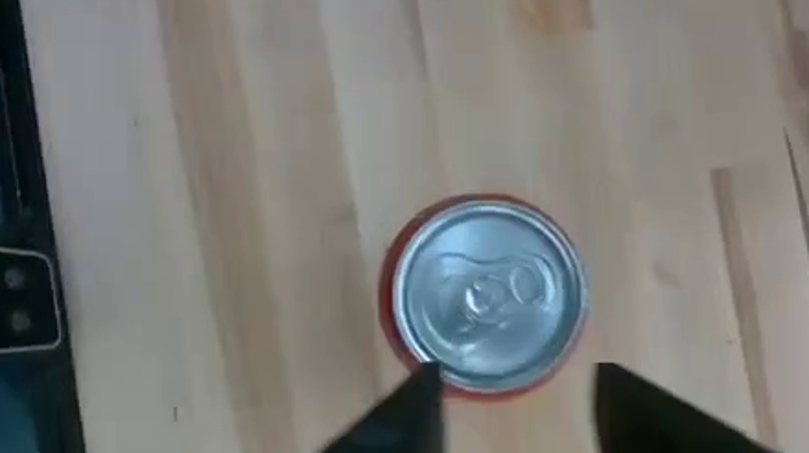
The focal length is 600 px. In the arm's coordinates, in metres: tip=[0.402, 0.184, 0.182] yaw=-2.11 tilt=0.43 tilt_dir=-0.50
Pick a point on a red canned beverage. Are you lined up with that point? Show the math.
Red canned beverage: at (485, 297)
Spot straight below the gripper: (519, 370)
Error right in the picture ≈ -0.010 m
Error up in the picture ≈ 0.021 m
Picture right, in the arm's axes = (cos(yaw), sin(yaw)) = (cos(-2.11), sin(-2.11)) = (-0.513, -0.858)
Picture up, in the arm's axes = (-sin(yaw), cos(yaw)) = (0.858, -0.513)
Move = error right × picture right + error up × picture up = -0.010 × (-0.513, -0.858) + 0.021 × (0.858, -0.513) = (0.023, -0.002) m
New position = tip + move = (0.402, 0.184) + (0.023, -0.002) = (0.425, 0.182) m
Distance to move = √(0.023² + (-0.002)²) = 0.023 m
Lined up (within 0.02 m)? 0.023 ≥ 0.02, so no
